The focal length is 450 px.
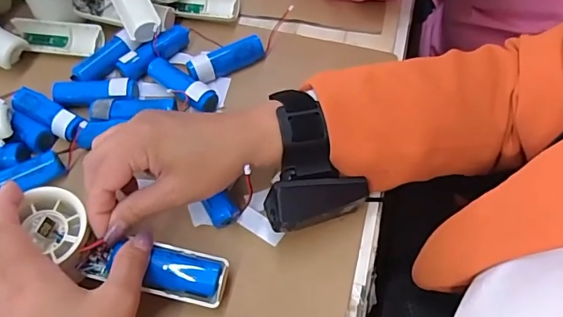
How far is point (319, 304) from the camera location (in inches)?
12.32

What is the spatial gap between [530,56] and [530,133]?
0.06 metres

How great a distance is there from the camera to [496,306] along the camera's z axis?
244mm

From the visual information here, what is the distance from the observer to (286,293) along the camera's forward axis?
316mm

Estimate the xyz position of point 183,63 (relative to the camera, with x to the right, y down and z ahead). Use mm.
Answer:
(-93, -90, 424)

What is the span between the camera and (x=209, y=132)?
0.29m

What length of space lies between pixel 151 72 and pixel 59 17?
0.12 meters

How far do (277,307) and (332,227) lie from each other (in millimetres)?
71

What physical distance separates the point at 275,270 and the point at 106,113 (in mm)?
191

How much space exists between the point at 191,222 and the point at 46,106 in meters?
0.17

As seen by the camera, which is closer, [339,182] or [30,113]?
[339,182]

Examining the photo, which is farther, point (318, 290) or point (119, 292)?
point (318, 290)

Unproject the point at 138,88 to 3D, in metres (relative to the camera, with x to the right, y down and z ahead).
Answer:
(-0.132, -0.065, 0.409)

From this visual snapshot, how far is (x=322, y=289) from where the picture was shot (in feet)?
1.04

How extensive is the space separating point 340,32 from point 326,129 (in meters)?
0.18

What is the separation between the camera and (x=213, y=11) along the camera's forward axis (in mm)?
461

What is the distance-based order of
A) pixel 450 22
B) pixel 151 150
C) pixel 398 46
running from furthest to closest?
pixel 450 22
pixel 398 46
pixel 151 150

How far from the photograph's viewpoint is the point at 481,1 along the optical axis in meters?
0.45

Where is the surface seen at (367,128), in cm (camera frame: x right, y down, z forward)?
(5.7, -2.0, 30.3)

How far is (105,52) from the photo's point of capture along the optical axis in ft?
1.33

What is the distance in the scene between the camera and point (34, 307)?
0.23 metres

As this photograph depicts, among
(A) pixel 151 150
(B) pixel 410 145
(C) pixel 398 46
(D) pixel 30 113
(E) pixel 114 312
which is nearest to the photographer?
(E) pixel 114 312

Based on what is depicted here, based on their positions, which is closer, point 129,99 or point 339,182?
point 339,182
